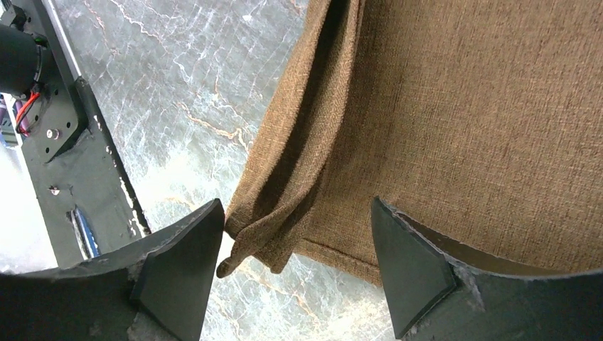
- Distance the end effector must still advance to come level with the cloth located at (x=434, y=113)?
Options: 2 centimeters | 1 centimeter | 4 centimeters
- 4 centimeters
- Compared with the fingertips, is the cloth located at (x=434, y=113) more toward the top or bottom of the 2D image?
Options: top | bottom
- top
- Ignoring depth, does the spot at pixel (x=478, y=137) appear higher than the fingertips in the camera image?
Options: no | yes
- yes
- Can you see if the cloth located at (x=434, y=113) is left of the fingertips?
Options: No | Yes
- No
